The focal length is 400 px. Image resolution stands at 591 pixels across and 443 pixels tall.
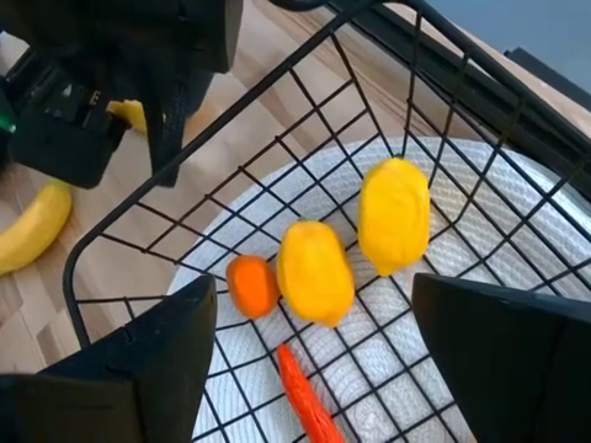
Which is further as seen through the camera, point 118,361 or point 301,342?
point 301,342

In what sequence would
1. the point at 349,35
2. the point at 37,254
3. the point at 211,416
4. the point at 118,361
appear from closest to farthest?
1. the point at 118,361
2. the point at 211,416
3. the point at 349,35
4. the point at 37,254

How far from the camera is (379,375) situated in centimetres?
25.4

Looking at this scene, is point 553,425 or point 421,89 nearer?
point 553,425

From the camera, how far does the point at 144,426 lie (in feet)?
0.198

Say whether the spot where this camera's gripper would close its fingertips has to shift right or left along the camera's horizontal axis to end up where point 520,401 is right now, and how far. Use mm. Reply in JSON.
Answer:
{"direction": "right", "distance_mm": 32}

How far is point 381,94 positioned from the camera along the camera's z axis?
303mm

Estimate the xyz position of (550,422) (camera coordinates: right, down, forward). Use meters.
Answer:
(0.040, 0.031, 0.063)

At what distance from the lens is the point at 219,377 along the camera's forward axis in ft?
0.960

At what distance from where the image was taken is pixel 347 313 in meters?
0.271

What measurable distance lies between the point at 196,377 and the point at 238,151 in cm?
27.1

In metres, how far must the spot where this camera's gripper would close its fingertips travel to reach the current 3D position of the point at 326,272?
0.134

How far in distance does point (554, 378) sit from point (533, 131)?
22.7cm

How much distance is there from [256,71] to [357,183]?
145mm

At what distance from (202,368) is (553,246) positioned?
8.40 inches

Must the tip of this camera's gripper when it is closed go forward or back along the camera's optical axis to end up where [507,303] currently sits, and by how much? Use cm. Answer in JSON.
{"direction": "back", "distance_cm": 3.5}

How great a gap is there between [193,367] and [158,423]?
0.018 m

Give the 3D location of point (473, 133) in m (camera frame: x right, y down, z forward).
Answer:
(0.118, -0.058, 0.268)

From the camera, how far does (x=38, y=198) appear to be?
1.242 feet

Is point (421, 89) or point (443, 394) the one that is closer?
point (443, 394)

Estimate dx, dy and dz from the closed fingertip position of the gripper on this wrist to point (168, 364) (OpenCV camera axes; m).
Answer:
(-0.029, 0.006, -0.041)

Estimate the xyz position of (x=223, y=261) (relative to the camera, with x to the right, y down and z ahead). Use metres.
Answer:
(-0.057, 0.032, 0.316)

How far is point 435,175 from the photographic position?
0.884 feet

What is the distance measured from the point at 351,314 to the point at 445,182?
0.107 metres

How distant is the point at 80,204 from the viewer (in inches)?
15.55

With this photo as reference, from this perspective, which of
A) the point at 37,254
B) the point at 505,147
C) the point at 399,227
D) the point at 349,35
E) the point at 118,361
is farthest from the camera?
the point at 37,254

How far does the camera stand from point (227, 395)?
0.287 meters
